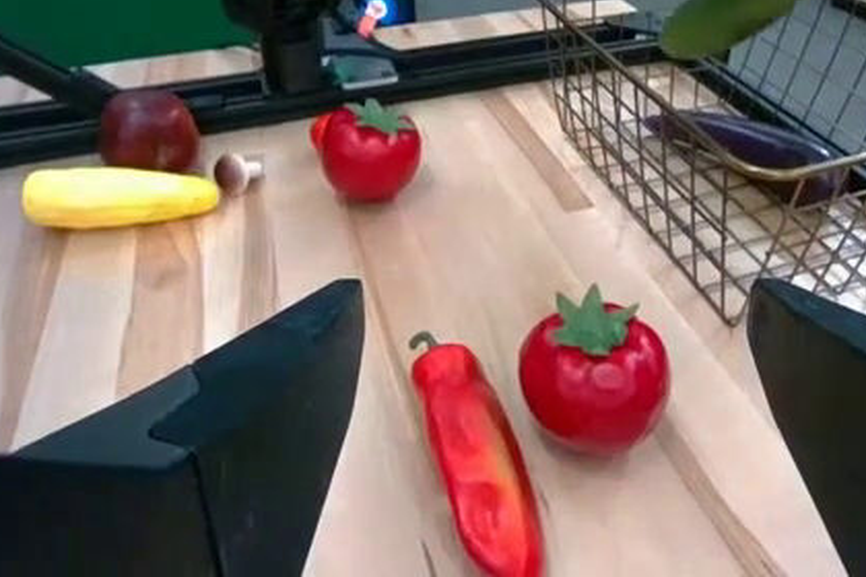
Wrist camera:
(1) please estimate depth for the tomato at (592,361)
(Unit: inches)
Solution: 11in
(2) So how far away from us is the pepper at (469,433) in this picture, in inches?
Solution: 11in
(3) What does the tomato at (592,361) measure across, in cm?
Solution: 7cm
